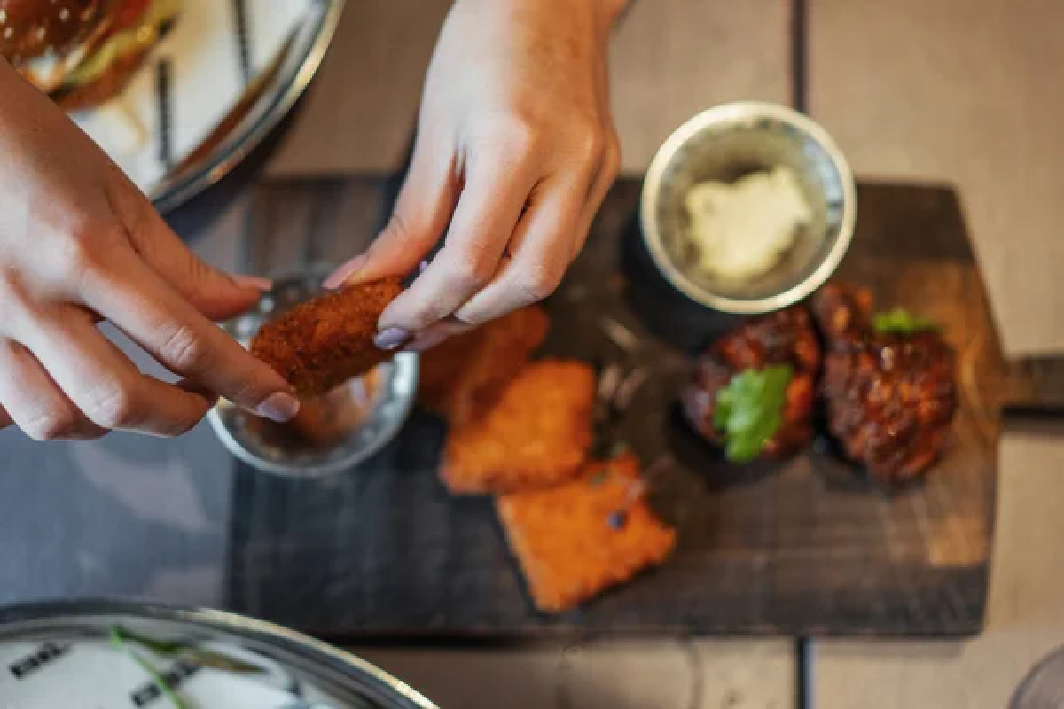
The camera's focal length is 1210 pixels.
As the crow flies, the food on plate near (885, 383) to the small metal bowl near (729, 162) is 10.1 centimeters.
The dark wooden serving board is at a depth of 45.8 centimeters.
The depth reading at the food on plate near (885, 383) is 43.7 centimeters.
